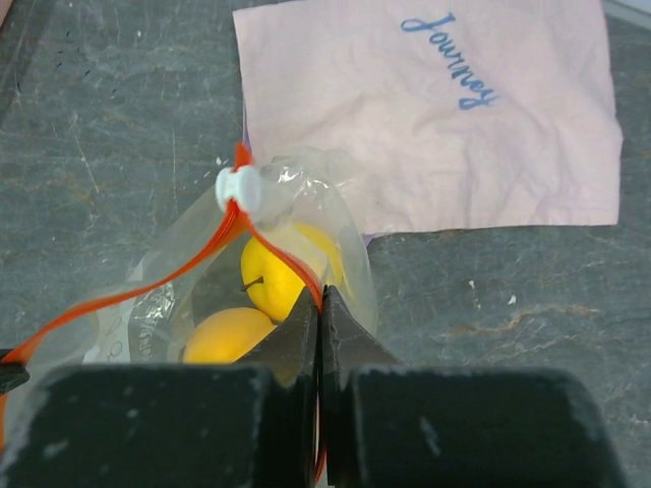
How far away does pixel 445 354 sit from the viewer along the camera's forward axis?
393 millimetres

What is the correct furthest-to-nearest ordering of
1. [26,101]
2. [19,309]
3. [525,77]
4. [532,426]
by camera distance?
1. [525,77]
2. [26,101]
3. [19,309]
4. [532,426]

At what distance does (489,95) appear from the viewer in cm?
41.8

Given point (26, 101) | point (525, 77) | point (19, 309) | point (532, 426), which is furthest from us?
point (525, 77)

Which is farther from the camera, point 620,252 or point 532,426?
point 620,252

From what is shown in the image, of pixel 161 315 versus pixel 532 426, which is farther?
pixel 161 315

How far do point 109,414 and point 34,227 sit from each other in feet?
1.36

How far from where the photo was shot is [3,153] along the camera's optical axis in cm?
36.7

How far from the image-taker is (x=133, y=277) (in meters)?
0.36

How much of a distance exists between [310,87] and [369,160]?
9.3 centimetres

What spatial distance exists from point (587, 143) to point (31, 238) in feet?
1.87

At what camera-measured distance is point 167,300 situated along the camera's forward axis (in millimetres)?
364

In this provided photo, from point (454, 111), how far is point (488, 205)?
10.5cm

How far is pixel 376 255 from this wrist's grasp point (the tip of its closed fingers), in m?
0.26

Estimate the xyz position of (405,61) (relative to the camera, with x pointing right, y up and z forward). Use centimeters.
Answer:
(8.2, 18.9, 40.5)

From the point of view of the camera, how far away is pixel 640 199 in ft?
1.48

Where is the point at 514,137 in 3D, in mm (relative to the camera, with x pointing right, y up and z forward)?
(202, 115, 422)

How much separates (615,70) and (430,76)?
0.25 m

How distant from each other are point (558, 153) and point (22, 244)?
0.54m

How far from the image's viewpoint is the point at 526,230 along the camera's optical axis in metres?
0.42

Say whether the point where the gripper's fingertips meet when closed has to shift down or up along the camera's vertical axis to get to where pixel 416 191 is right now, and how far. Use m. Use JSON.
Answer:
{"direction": "up", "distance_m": 0.071}

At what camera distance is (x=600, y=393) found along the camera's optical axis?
0.41 metres

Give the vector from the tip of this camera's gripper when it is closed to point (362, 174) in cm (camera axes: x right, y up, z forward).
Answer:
(3.9, 8.8, 25.1)

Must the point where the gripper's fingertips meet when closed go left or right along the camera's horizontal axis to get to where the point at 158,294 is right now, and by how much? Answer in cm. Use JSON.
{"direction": "left", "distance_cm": 15.2}

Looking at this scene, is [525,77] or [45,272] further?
[525,77]

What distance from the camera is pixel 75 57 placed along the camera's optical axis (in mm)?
390

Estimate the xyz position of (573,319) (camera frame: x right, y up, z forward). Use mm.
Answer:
(263, -79, 417)
